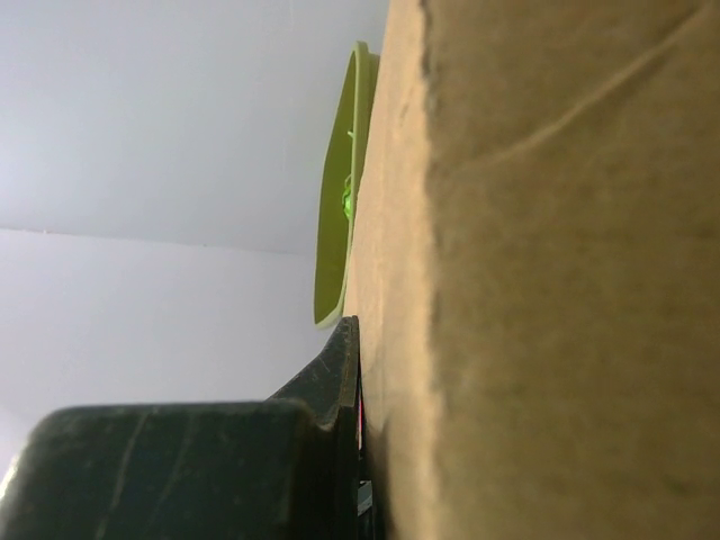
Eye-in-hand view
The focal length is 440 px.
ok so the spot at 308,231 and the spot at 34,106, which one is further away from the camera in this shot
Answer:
the spot at 308,231
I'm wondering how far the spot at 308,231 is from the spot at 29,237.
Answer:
53.8 cm
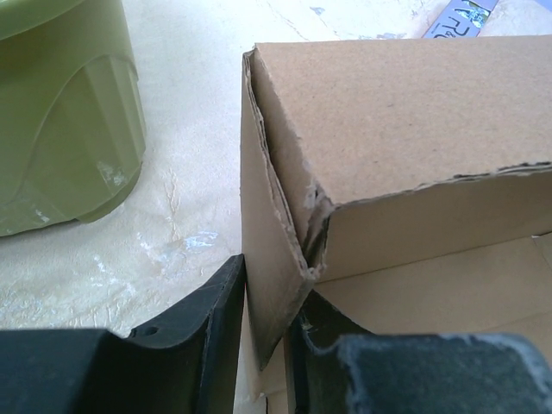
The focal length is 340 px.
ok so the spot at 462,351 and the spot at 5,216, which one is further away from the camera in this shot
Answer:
the spot at 5,216
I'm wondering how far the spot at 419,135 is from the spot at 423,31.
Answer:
43.8 cm
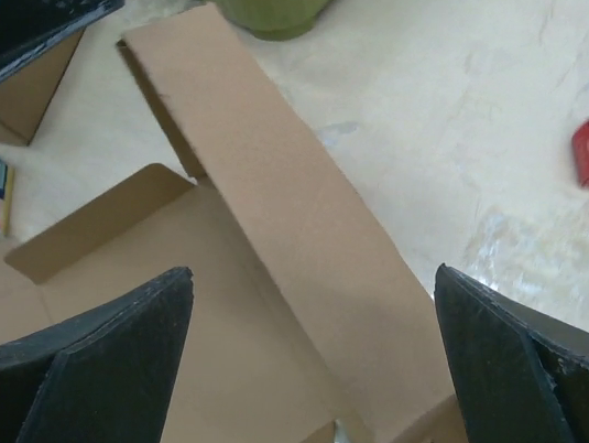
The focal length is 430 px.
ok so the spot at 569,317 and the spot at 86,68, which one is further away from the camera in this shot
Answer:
the spot at 86,68
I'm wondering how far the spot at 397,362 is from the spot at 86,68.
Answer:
47.9 cm
